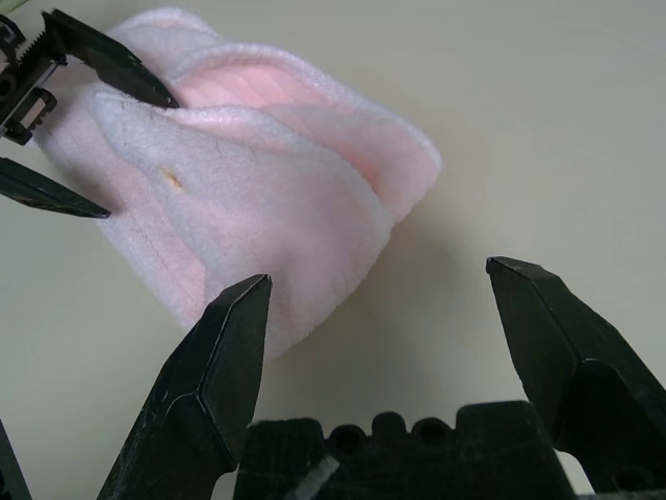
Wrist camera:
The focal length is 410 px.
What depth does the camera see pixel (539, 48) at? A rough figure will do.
approximately 0.23 metres

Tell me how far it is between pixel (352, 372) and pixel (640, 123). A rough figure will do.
approximately 0.19 metres

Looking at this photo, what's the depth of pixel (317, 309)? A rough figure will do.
approximately 0.18 metres

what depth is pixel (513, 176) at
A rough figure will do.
approximately 0.21 metres

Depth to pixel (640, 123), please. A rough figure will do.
approximately 0.21 metres

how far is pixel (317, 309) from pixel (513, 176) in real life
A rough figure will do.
approximately 0.12 metres

